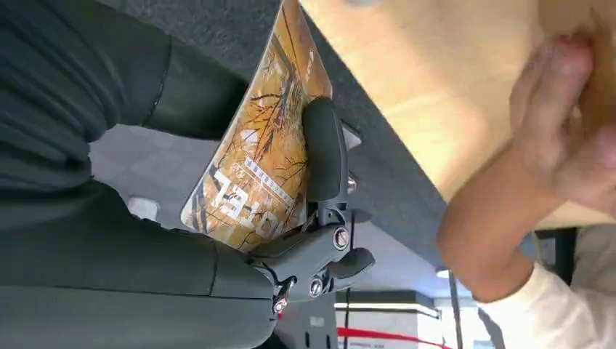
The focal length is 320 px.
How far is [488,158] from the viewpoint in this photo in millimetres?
345

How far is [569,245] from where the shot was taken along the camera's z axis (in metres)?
0.606

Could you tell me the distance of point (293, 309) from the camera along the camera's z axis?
106.6 cm

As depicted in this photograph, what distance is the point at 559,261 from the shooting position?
59.9cm

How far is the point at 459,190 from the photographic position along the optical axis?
0.401m

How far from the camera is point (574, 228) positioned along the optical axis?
2.027 ft

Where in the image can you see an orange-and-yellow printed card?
(258,153)
